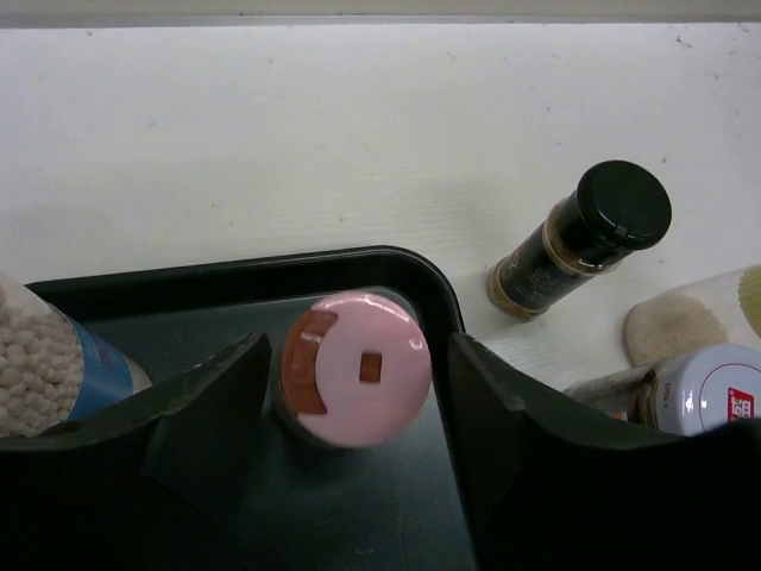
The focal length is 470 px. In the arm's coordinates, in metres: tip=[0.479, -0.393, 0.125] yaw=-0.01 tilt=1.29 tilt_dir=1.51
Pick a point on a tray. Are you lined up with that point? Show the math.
Tray: pixel (378, 508)
Going straight down, the gripper lands at: (356, 343)
Error right in the picture: about 0.030 m
Error up in the picture: about -0.052 m
Picture right, in the arm's axes = (cos(yaw), sin(yaw)) = (cos(-0.01), sin(-0.01)) = (1.000, -0.010)
Picture up, in the arm's axes = (-sin(yaw), cos(yaw)) = (0.010, 1.000)
Move = error right * picture right + error up * picture up = 0.030 * (1.000, -0.010) + (-0.052) * (0.010, 1.000) = (0.029, -0.052) m
Goal = tip + move = (0.479, -0.393) + (0.029, -0.052) = (0.508, -0.445) m
Length of the move = sqrt(0.029^2 + (-0.052)^2) = 0.060 m
Lined up (within 0.02 m)? 0.060 >= 0.02, so no
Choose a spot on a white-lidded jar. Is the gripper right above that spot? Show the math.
White-lidded jar: pixel (704, 389)
Going straight down, the gripper lands at: (356, 343)
Error right in the picture: about 0.136 m
Error up in the picture: about -0.009 m
Picture right, in the arm's axes = (cos(yaw), sin(yaw)) = (cos(-0.01), sin(-0.01)) = (1.000, -0.010)
Picture up, in the arm's axes = (-sin(yaw), cos(yaw)) = (0.010, 1.000)
Move = error right * picture right + error up * picture up = 0.136 * (1.000, -0.010) + (-0.009) * (0.010, 1.000) = (0.136, -0.010) m
Goal = tip + move = (0.479, -0.393) + (0.136, -0.010) = (0.615, -0.403) m
Length of the move = sqrt(0.136^2 + (-0.010)^2) = 0.136 m
Lined up (within 0.02 m)? 0.136 >= 0.02, so no
